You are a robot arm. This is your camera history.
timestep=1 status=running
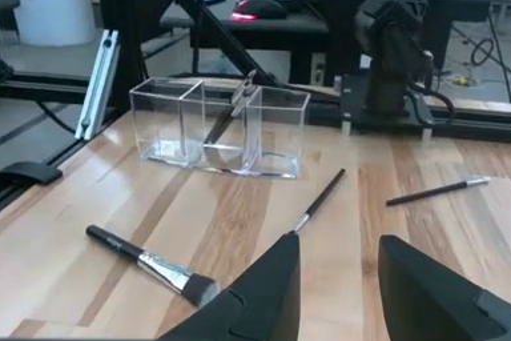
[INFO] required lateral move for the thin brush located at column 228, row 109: Left.
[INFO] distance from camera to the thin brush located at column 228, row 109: 42.7 cm.
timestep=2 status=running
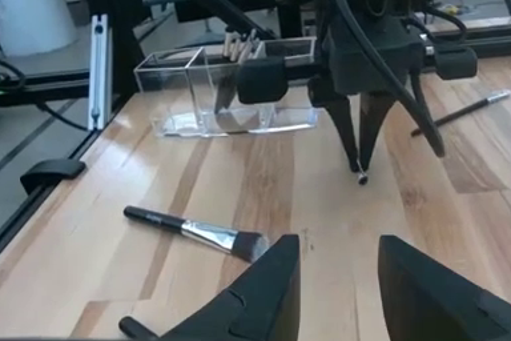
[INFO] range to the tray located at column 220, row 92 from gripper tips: 35.6 cm.
